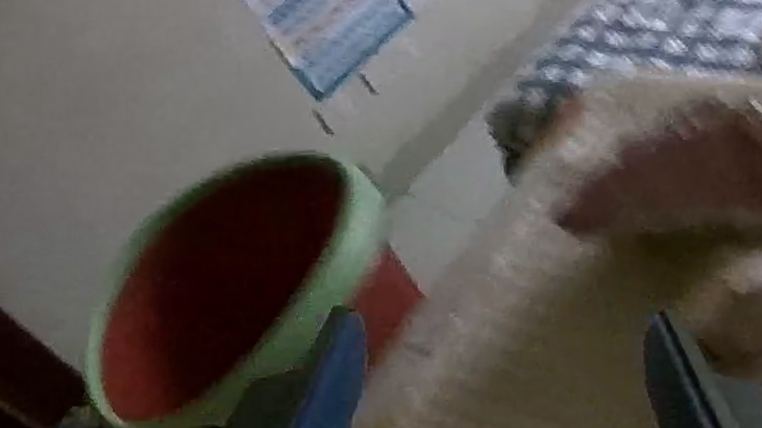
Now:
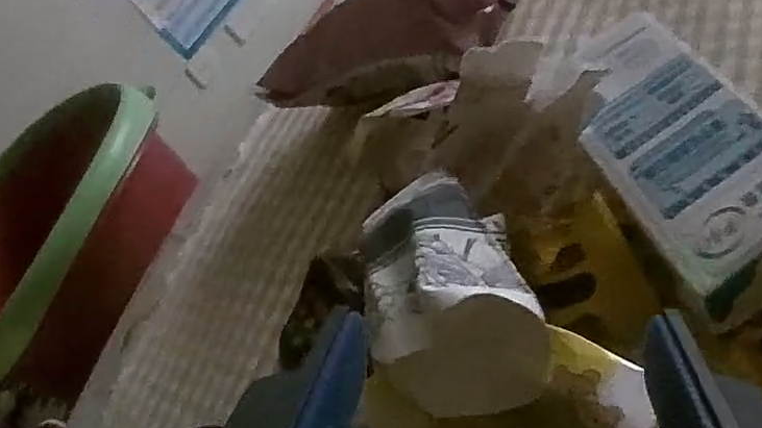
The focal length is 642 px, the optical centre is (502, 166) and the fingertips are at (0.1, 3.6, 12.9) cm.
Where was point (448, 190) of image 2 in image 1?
out of view
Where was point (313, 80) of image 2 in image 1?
[619, 217]
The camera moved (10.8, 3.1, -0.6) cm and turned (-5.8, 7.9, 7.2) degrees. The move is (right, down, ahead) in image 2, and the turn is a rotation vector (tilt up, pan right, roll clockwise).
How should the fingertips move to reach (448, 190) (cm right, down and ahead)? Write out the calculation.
Match in image 1: out of view, so can't triangulate
Depth ≈ 16.9 cm
Right of the camera = (x − centre x) × depth ÷ focal length = (448 − 502) × 16.9 ÷ 642 = -1.4 cm
Down from the camera = (y − centre y) × depth ÷ focal length = (190 − 166) × 16.9 ÷ 642 = 0.6 cm
From the fingertips = (right, down, depth) − fingertips = (-1.4, 0.6, 16.9) − (0.1, 3.6, 12.9) = (-1.5, -3.0, 4.0) cm
Would closing now pinch that exact spot? no
